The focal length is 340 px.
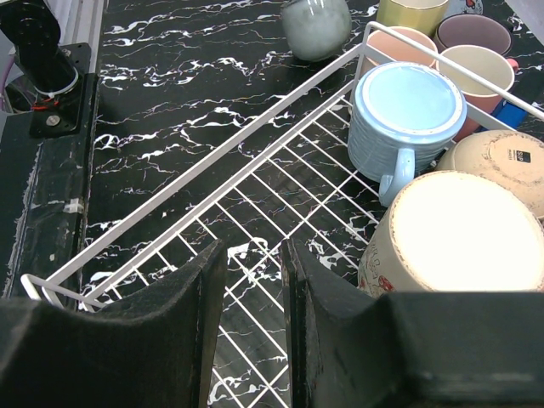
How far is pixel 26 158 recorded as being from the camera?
459 millimetres

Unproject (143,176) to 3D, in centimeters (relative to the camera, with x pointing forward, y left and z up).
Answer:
(43.7, 17.0, 4.0)

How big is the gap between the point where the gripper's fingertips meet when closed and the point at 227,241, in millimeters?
245

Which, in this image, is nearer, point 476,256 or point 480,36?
point 476,256

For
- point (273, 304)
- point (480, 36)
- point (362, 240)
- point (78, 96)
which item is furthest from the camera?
point (78, 96)

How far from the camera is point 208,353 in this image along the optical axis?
0.12 meters

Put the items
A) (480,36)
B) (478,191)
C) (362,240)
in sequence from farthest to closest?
(480,36), (362,240), (478,191)

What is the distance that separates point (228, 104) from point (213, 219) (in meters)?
0.19

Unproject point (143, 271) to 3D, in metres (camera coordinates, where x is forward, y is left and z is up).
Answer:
(0.376, 0.146, -0.073)

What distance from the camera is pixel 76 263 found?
0.27 m

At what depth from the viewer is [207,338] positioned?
113 mm

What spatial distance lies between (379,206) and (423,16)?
239 millimetres

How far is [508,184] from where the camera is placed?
258 mm

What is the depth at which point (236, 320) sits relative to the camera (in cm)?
34.7

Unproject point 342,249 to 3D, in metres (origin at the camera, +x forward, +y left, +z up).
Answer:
(0.378, -0.080, -0.048)

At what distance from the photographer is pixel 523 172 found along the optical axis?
0.26m

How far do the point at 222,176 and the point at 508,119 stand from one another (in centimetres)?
35.9

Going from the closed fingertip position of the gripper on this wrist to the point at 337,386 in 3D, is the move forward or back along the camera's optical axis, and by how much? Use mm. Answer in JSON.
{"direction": "back", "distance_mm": 88}

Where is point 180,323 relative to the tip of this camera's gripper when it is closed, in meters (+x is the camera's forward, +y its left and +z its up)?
(-0.070, 0.014, -0.011)

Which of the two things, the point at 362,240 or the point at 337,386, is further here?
the point at 362,240

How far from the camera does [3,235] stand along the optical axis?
1.323 feet

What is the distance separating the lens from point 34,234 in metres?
0.41

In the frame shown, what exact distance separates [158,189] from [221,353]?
0.21 meters

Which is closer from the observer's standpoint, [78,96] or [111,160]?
[111,160]

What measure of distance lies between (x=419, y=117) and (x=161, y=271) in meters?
0.31

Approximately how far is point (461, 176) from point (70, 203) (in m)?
0.44

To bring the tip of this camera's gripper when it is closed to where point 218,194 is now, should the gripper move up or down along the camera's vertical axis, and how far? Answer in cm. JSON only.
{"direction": "up", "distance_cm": 3.1}
